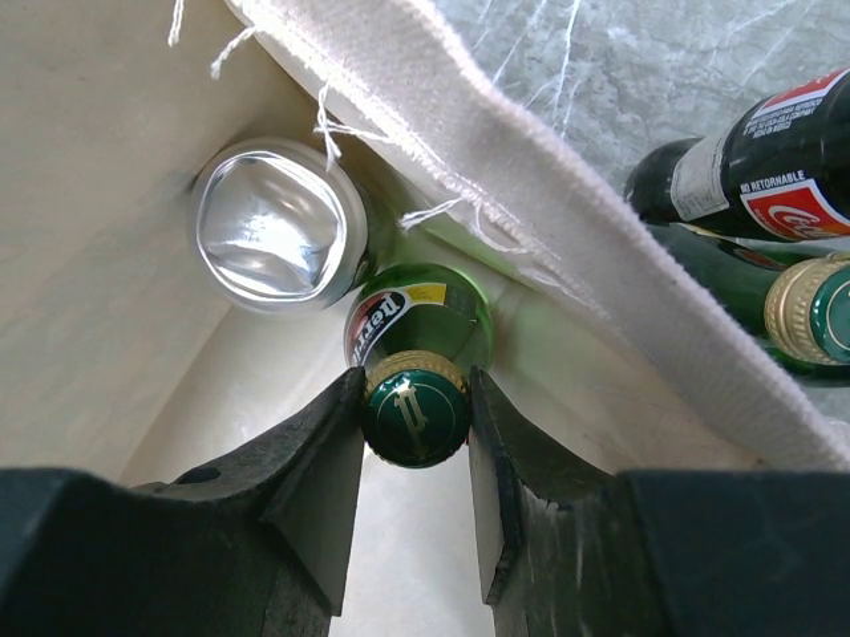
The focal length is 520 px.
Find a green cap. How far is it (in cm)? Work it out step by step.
Location: (417, 392)
Edge pixels: (410, 466), (425, 351)
Apparent size = sqrt((425 - 410)^2 + (466 - 351)^2) = 116 px
Real size: about 2.9 cm
Depth = focal length * real size / apparent size = 520 * 2.9 / 116 = 13.0 cm
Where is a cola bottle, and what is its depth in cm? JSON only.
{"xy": [768, 179], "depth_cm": 18.5}
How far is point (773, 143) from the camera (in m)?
0.182
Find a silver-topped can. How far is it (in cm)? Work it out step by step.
Location: (284, 232)
Edge pixels: (211, 160), (344, 293)
Apparent size = sqrt((344 - 211)^2 + (293 - 160)^2) = 188 px
Real size: about 5.6 cm
Depth = focal length * real size / apparent size = 520 * 5.6 / 188 = 15.5 cm
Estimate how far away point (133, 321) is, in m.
0.212
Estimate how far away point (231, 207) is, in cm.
15.5
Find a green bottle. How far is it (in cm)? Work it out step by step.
Location: (420, 324)
Edge pixels: (351, 365), (488, 365)
Apparent size = 488 - 351 = 137 px
Real size: about 4.9 cm
Depth = focal length * real size / apparent size = 520 * 4.9 / 137 = 18.6 cm
